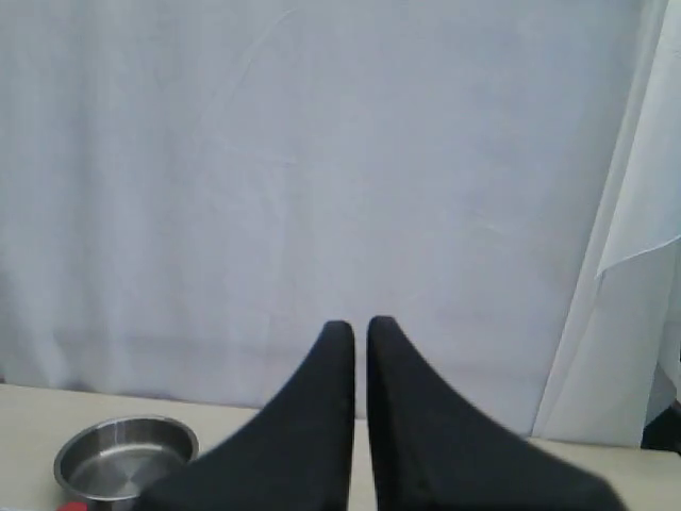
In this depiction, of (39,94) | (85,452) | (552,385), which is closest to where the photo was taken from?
(85,452)

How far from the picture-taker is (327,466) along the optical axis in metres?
0.060

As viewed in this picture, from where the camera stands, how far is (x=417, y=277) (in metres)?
0.850

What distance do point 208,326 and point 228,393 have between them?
0.130 meters

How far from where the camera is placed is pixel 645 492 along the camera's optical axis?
78.7 cm

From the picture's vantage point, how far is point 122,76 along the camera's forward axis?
79.8 centimetres

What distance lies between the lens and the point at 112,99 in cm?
80.8

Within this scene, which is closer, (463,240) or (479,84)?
(479,84)

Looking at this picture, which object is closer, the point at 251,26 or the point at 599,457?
the point at 251,26

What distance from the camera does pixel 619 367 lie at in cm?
85.7

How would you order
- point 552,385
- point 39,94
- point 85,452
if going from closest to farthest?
point 85,452
point 39,94
point 552,385

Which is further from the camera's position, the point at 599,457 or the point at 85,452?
the point at 599,457

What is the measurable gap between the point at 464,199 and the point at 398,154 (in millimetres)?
124

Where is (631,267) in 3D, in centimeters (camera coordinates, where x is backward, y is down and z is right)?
(-81.1, 5.0, 44.7)

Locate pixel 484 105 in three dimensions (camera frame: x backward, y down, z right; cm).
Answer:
(-77.6, -19.0, 21.4)

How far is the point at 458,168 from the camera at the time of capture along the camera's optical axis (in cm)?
80.2

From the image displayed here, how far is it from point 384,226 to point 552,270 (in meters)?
0.274

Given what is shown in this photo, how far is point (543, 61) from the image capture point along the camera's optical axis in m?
0.755

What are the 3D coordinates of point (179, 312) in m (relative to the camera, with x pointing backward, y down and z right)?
(-0.891, 0.131, -0.271)

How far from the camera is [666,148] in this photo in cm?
74.4

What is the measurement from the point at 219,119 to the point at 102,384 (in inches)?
20.37

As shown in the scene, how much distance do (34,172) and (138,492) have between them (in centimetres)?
51.2

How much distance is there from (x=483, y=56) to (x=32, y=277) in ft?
2.642
